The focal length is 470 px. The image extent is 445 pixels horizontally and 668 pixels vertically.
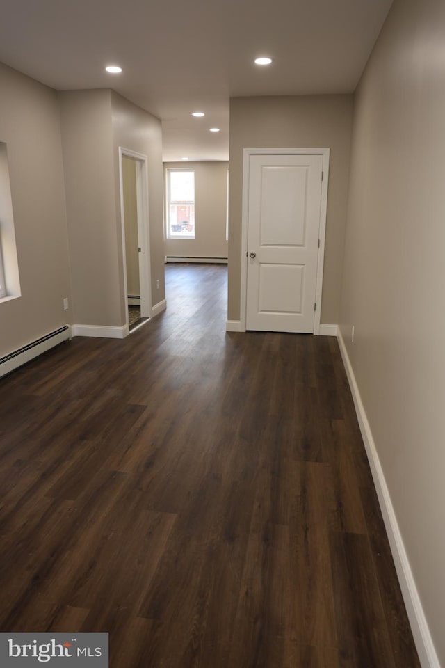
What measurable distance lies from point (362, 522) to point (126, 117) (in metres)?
4.67

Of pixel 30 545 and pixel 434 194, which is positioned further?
pixel 30 545

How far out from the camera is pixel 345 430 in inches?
127

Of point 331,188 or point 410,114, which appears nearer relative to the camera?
point 410,114

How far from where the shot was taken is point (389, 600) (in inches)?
71.3

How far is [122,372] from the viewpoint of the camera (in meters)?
4.34

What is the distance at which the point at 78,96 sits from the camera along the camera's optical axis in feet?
15.8

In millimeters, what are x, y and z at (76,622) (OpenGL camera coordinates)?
(-529, -1042, -1714)

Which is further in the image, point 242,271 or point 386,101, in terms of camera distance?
point 242,271

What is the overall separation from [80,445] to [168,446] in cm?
56

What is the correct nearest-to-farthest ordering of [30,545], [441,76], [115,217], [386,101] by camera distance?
[441,76] < [30,545] < [386,101] < [115,217]

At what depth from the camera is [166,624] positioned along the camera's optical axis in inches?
67.7

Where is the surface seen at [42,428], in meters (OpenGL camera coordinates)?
(-1.23, -0.65, -3.22)

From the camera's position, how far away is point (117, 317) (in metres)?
5.35

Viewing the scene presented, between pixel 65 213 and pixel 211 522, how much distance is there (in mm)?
3975

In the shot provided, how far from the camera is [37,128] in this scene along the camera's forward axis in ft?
14.9

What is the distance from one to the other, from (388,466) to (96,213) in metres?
4.01

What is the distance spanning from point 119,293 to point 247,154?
81.7 inches

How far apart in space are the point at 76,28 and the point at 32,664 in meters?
3.57

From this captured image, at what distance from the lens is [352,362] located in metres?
3.99

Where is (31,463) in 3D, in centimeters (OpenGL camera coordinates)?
(-112, -76, -279)

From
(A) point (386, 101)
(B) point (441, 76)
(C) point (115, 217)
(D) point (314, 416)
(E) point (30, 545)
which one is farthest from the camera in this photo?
(C) point (115, 217)

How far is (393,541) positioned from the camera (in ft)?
6.68
